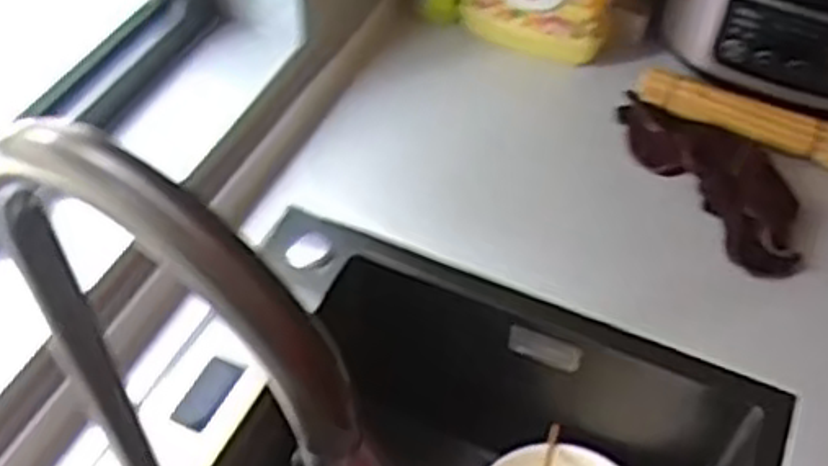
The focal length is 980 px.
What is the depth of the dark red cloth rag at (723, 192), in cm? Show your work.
Edges: (629, 91), (799, 269)
Real size: about 22.0 cm
Apparent size = sqrt((799 - 629)^2 + (269 - 91)^2) = 246 px
Distance = focal length * real size / apparent size = 980 * 22.0 / 246 = 87.6 cm
